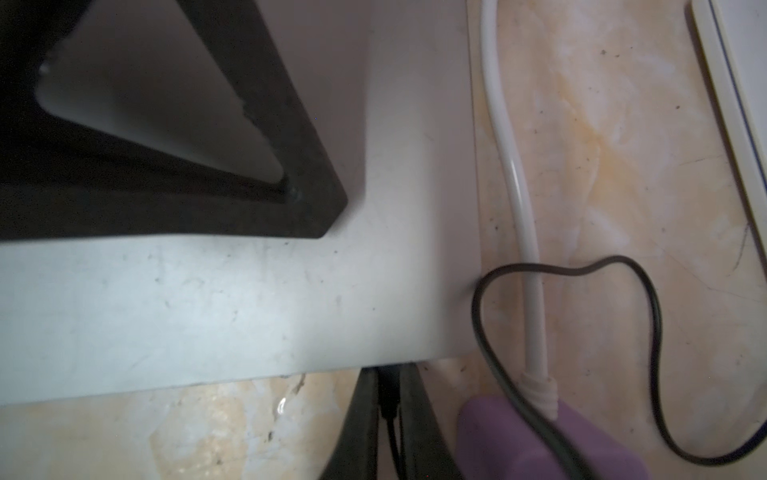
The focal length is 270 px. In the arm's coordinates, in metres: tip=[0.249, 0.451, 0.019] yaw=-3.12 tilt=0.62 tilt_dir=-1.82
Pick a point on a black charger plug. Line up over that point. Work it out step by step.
Black charger plug: at (388, 393)
Where the gripper would land: (387, 389)
Error right in the image ≈ 0.000 m
Error up in the image ≈ 0.000 m
Image right, in the arm's axes = (cos(yaw), sin(yaw)) = (cos(-3.12), sin(-3.12)) = (-1.000, -0.022)
Image up, in the arm's axes = (-sin(yaw), cos(yaw)) = (0.022, -1.000)
Move = error right * image right + error up * image up = 0.000 * (-1.000, -0.022) + 0.000 * (0.022, -1.000) = (0.000, 0.000) m
New position = tip + move = (0.249, 0.451) + (0.000, 0.000) = (0.249, 0.451) m
Distance to move = sqrt(0.000^2 + 0.000^2) = 0.000 m
Lined up to begin with (within 0.02 m)? 0.000 < 0.02, so yes
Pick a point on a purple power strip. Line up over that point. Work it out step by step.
Purple power strip: at (503, 439)
Where the gripper would land: (387, 389)
Error right in the image ≈ 0.031 m
Error up in the image ≈ -0.007 m
Image right, in the arm's axes = (cos(yaw), sin(yaw)) = (cos(-3.12), sin(-3.12)) = (-1.000, -0.022)
Image up, in the arm's axes = (-sin(yaw), cos(yaw)) = (0.022, -1.000)
Move = error right * image right + error up * image up = 0.031 * (-1.000, -0.022) + (-0.007) * (0.022, -1.000) = (-0.031, 0.006) m
New position = tip + move = (0.249, 0.451) + (-0.031, 0.006) = (0.218, 0.457) m
Distance to move = sqrt((-0.031)^2 + 0.006^2) = 0.032 m
Lined up to begin with (within 0.02 m)? 0.032 >= 0.02, so no
